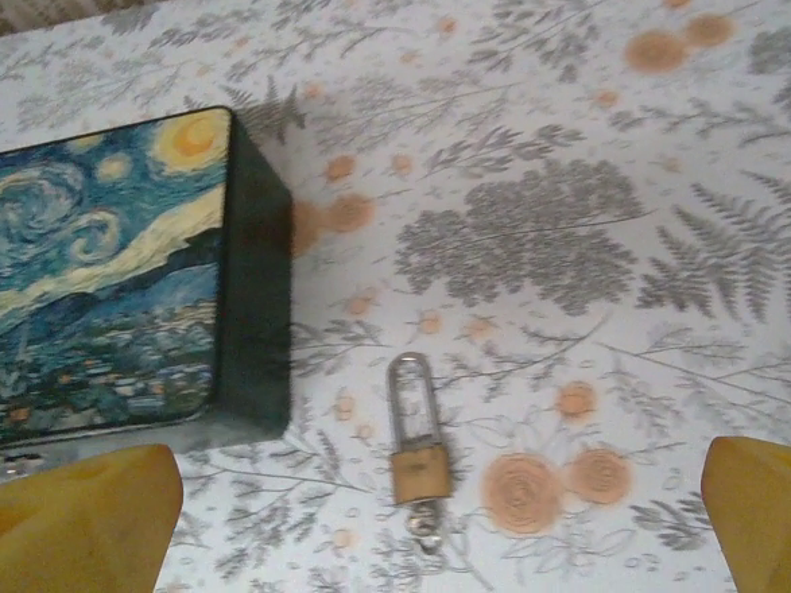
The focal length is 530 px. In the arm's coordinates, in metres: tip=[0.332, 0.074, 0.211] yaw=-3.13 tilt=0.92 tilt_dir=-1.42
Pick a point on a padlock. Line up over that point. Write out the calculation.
Padlock: pixel (421, 464)
Spot straight below the gripper: (508, 513)
Error right in the picture ≈ -0.042 m
Error up in the picture ≈ 0.023 m
Picture right, in the arm's axes = (cos(yaw), sin(yaw)) = (cos(-3.13), sin(-3.13)) = (-1.000, -0.012)
Picture up, in the arm's axes = (-sin(yaw), cos(yaw)) = (0.012, -1.000)
Move = error right · picture right + error up · picture up = -0.042 · (-1.000, -0.012) + 0.023 · (0.012, -1.000) = (0.042, -0.022) m
Goal = tip + move = (0.332, 0.074) + (0.042, -0.022) = (0.374, 0.052) m
Length of the move = √(0.042² + (-0.022)²) = 0.047 m
Lined up before moving (within 0.02 m)? 0.047 ≥ 0.02, so no
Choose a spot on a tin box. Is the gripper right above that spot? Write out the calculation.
Tin box: pixel (120, 283)
Spot straight below the gripper: (508, 513)
Error right in the picture ≈ -0.178 m
Error up in the picture ≈ 0.102 m
Picture right, in the arm's axes = (cos(yaw), sin(yaw)) = (cos(-3.13), sin(-3.13)) = (-1.000, -0.012)
Picture up, in the arm's axes = (-sin(yaw), cos(yaw)) = (0.012, -1.000)
Move = error right · picture right + error up · picture up = -0.178 · (-1.000, -0.012) + 0.102 · (0.012, -1.000) = (0.179, -0.100) m
Goal = tip + move = (0.332, 0.074) + (0.179, -0.100) = (0.511, -0.026) m
Length of the move = √(0.179² + (-0.100)²) = 0.205 m
Lined up (within 0.02 m)? 0.205 ≥ 0.02, so no
